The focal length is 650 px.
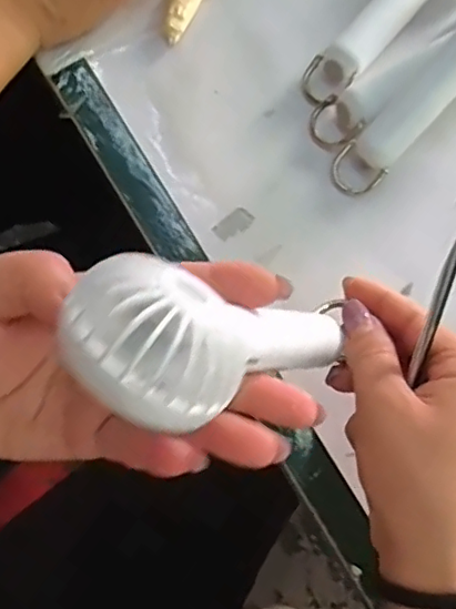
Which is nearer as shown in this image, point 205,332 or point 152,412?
point 152,412

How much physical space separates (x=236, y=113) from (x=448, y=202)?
0.447 feet

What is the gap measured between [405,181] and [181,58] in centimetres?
15.7

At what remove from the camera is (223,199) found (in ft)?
1.251

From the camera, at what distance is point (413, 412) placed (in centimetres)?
24.7

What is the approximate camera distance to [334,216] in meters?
0.380

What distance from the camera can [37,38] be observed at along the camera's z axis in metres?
0.407

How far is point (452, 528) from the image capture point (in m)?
0.229

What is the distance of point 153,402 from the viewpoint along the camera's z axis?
181 millimetres

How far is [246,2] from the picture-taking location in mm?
431

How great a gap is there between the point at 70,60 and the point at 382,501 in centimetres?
32.5

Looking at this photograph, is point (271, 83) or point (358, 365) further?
point (271, 83)

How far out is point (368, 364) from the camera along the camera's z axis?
0.268 m

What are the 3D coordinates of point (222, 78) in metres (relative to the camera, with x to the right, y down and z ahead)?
(-0.003, -0.137, 0.412)

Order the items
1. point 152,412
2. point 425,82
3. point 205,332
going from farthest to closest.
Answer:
point 425,82, point 205,332, point 152,412

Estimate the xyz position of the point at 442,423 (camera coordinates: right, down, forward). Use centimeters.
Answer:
(8.1, 4.5, 24.3)

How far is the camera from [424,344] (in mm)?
264

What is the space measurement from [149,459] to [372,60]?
29.2 cm

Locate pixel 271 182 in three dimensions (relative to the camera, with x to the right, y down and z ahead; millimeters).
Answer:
(25, -70, 385)

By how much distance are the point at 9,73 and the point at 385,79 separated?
21.9cm

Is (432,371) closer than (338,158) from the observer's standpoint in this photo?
Yes

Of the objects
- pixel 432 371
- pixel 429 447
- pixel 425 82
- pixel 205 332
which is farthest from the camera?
pixel 425 82

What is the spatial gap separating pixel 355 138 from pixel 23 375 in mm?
236
